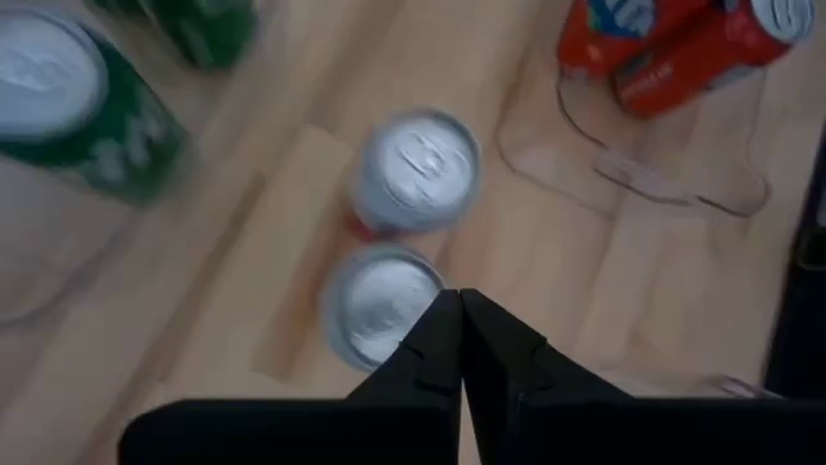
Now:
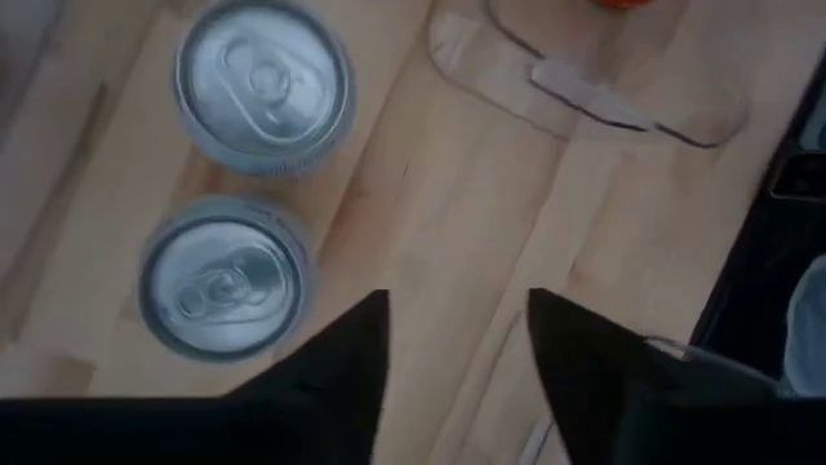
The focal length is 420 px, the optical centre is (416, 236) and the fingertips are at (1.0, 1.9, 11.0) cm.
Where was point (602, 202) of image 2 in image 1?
[651, 269]
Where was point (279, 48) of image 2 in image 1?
[438, 143]
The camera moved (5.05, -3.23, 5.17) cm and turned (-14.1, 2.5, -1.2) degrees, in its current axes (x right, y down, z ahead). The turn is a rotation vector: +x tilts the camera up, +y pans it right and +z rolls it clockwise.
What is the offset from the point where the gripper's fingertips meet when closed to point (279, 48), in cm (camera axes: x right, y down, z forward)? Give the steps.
Same point in image 1: (438, 143)
Lens distortion: small
Corrected for the turn = (438, 143) rotated by (14.1, -2.5, 1.2) degrees = (424, 26)
Parallax in x = 424 − 279 = 145 px
Pixels from centre = 424 − 416 = 8 px
Depth = (focal length × move right − pixels from centre × move ahead) ÷ parallax = (420 × 5.05 − 8 × 5.17) ÷ 145 = (2121 − 41.36) ÷ 145 = 2079.64 ÷ 145 = 14.3 cm
Right of the camera = (x − centre x) × depth ÷ focal length = (279 − 416) × 14.3 ÷ 420 = -4.7 cm
Down from the camera = (y − centre y) × depth ÷ focal length = (48 − 236) × 14.3 ÷ 420 = -6.4 cm
From the fingertips = (right, down, depth) − fingertips = (-4.7, -6.4, 14.3) − (1.0, 1.9, 11.0) = (-5.7, -8.3, 3.3) cm
Between the fingers? no
